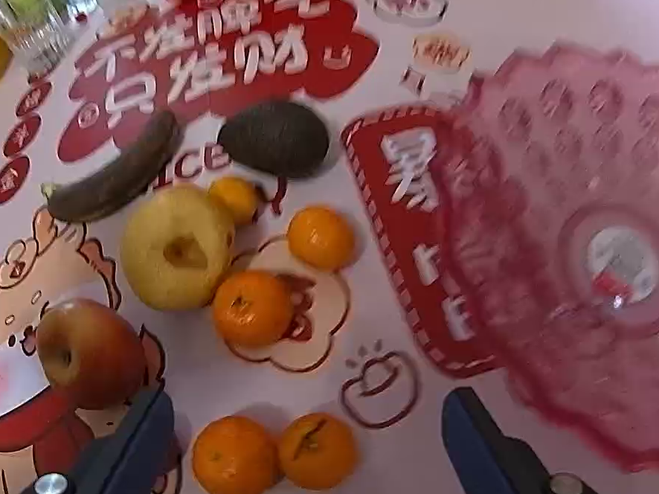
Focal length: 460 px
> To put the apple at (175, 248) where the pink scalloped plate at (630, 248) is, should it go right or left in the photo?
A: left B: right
B: right
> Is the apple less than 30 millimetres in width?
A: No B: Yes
A: No
